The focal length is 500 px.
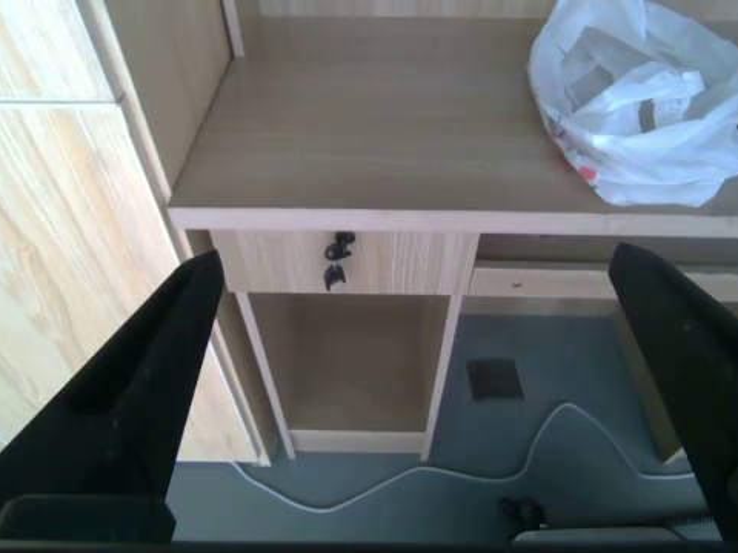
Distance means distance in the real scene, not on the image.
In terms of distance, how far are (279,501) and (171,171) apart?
2.388 feet

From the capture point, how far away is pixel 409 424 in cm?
96.3

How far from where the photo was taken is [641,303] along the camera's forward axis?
11.5cm

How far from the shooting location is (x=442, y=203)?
515 mm

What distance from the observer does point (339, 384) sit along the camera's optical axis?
1011 millimetres

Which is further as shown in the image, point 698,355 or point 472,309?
point 472,309

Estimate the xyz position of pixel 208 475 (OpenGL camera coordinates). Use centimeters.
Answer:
(-32.8, -40.8, -100.9)

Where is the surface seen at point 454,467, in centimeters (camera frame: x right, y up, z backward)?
(17.6, -39.8, -102.4)

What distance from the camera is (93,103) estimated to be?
421 mm

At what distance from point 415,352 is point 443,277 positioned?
48.9 cm

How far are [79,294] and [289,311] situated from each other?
1.271 feet

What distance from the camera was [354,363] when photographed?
1.041 meters

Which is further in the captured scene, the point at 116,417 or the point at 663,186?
the point at 663,186

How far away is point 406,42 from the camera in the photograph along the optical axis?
0.742m

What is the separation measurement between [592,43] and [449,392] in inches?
29.86

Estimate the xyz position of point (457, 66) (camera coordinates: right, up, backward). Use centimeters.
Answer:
(12.3, 28.9, -69.9)

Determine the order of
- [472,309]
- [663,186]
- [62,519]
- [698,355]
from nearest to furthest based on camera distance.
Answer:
1. [62,519]
2. [698,355]
3. [663,186]
4. [472,309]

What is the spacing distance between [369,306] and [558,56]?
2.205 feet

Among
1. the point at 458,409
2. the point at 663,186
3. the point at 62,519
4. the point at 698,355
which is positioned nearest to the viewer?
the point at 62,519

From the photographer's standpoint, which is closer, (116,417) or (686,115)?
(116,417)

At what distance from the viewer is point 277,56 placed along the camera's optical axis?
2.329ft

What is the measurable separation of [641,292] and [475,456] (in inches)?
39.70

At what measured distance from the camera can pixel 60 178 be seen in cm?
47.4
